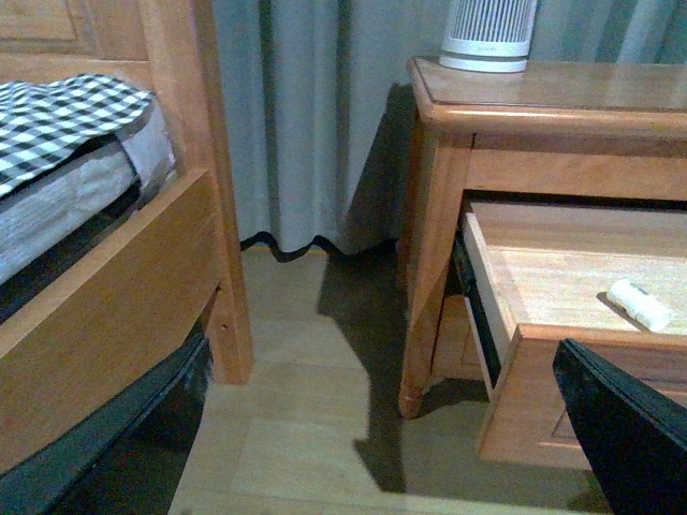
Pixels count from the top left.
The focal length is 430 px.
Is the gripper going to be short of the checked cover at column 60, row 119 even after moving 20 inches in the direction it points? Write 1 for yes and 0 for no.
0
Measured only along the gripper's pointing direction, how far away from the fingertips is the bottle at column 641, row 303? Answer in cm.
18.1 centimeters
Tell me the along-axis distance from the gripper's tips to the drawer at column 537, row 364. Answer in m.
0.116 meters
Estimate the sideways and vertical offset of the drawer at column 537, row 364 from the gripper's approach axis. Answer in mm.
109 millimeters to the right, 113 millimeters down
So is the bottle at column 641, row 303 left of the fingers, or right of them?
right
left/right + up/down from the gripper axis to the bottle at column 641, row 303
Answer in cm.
21.3 centimeters to the right, 11.4 centimeters down
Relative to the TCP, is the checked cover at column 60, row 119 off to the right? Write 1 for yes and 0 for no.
0
